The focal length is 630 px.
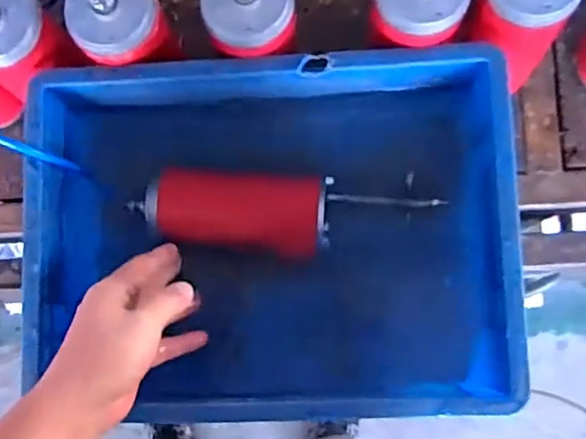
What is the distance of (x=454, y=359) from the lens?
1.977ft

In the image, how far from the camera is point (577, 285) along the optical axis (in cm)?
136.9

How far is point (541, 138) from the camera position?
0.661 m

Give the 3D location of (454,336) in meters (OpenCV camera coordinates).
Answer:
(0.155, 0.113, 0.605)

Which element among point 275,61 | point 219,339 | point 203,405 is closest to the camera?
point 203,405

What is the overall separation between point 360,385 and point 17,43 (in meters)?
0.437

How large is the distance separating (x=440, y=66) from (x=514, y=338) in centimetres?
23.0

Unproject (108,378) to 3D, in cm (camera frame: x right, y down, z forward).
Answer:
(-12.7, 11.0, 42.1)

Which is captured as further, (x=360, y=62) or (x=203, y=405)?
(x=360, y=62)

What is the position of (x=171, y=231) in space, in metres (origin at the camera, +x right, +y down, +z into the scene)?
(-0.113, 0.012, 0.579)

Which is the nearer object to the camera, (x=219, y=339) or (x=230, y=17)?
(x=230, y=17)

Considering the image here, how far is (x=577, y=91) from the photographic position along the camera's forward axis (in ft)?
2.170

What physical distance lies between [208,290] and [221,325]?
3.6 cm

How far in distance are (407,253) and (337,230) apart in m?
0.071

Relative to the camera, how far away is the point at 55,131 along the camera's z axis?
56.0 centimetres

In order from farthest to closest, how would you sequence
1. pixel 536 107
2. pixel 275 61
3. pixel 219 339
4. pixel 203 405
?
pixel 536 107 → pixel 219 339 → pixel 275 61 → pixel 203 405

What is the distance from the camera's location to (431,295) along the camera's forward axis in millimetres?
611

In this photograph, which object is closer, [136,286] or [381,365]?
[136,286]

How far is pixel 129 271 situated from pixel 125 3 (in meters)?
0.217

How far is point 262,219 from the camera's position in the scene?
0.598 m

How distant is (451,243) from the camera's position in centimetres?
60.6

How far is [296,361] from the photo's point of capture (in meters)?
0.607

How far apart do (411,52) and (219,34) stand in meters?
0.158
